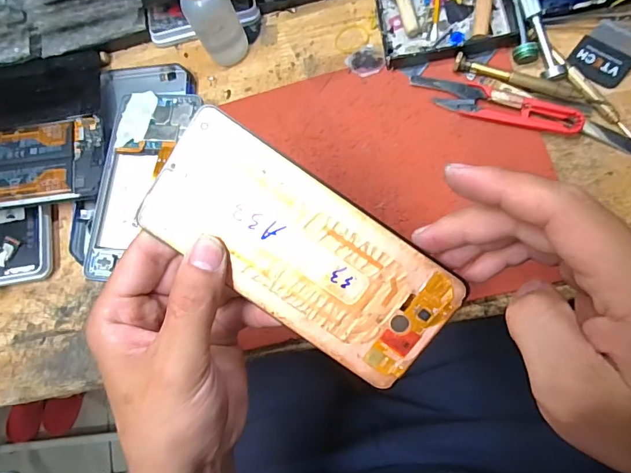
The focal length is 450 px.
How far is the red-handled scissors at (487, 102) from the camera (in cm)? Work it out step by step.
Edges: (411, 84), (584, 124)
Actual size parallel to the image plane ≈ 13.0 cm
Apparent size = √((584 − 411)² + (124 − 84)²) = 178 px
Depth = focal length × actual size / apparent size = 450 × 13.0 / 178 = 32.9 cm
